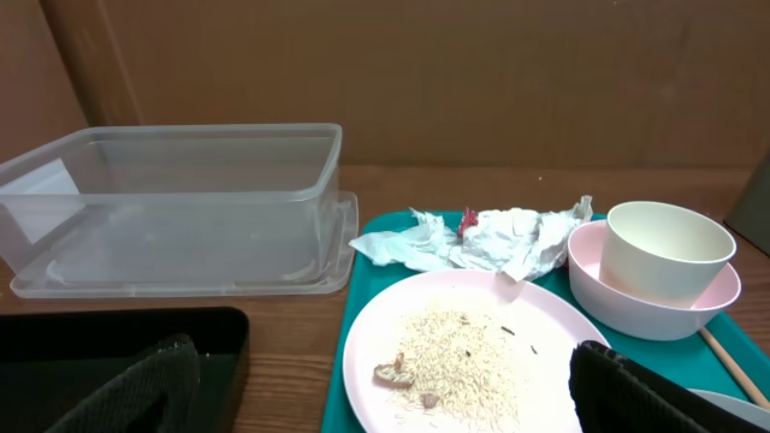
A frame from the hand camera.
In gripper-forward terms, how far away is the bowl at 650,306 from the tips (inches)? About 5.6 in.
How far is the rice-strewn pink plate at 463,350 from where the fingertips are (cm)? About 21.5 cm.
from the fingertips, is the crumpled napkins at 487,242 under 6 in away Nope.
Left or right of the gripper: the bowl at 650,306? Right.
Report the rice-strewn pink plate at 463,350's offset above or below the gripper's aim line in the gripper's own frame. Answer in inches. Down by 5.7 in.
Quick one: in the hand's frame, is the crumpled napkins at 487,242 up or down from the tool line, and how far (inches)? Down by 4.3 in.
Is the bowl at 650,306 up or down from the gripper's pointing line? Down.
